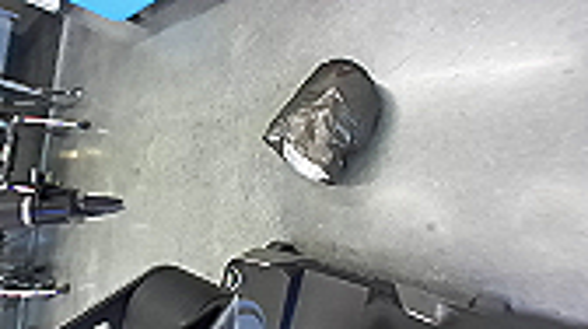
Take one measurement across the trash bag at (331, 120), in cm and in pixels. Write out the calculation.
Physical size ≈ 22.8 cm
Edge pixels: (297, 95), (361, 143)
Size in pixels = √((361 - 297)² + (143 - 95)²) = 80 px
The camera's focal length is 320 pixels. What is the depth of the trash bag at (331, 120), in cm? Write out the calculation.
Depth = focal length · physical size / size in pixels = 320 · 22.8 / 80 = 91.2 cm
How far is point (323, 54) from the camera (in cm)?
110.1
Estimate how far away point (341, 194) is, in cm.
98.9
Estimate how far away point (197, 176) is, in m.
1.440
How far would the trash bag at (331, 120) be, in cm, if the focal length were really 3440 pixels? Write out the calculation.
Depth = focal length · physical size / size in pixels = 3440 · 22.8 / 80 = 980.4 cm
